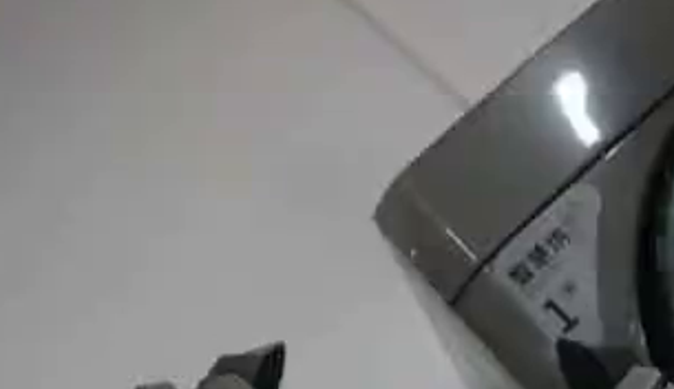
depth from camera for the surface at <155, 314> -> 1.55 m.
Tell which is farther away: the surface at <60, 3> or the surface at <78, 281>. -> The surface at <60, 3>.
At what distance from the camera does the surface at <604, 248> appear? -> 0.62 m.
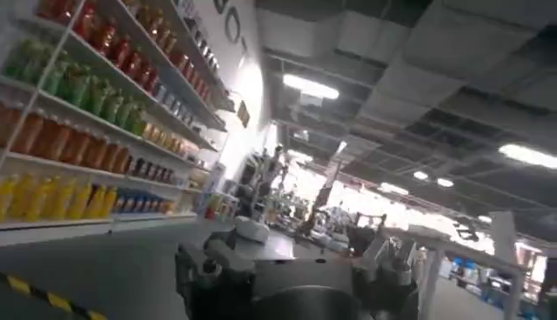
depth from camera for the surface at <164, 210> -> 2.51 m.
